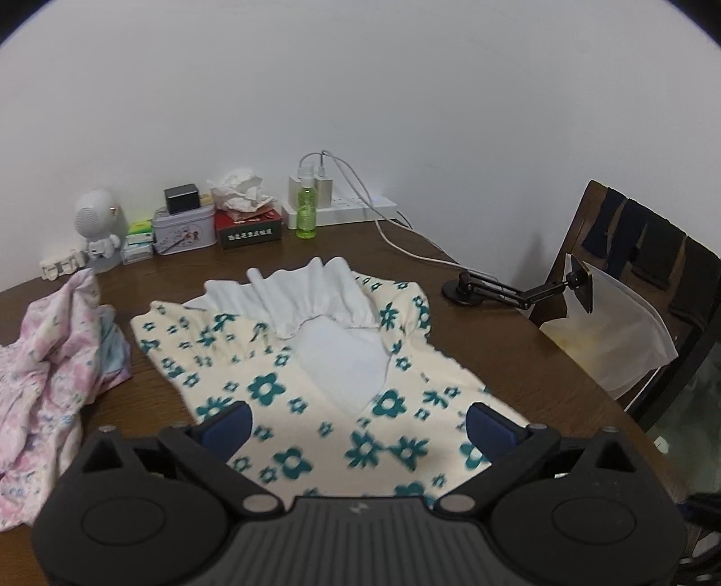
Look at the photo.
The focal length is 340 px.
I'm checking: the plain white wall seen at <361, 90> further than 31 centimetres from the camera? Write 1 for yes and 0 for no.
1
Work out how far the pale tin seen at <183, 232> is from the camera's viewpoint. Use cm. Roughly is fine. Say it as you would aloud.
forty-seven centimetres
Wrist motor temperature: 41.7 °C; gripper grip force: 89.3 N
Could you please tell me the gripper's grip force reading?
The gripper's grip force reading is 89.3 N.
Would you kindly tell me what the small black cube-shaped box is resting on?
The small black box is resting on a pale container with a lid.
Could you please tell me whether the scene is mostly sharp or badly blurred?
Mostly sharp
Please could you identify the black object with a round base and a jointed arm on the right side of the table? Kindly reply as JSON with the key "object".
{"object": "desk lamp"}
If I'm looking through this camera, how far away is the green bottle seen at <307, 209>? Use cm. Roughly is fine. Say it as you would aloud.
fifty-two centimetres
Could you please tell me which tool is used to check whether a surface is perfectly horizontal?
A spirit level
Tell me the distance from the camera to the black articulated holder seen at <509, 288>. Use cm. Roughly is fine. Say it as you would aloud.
forty-five centimetres
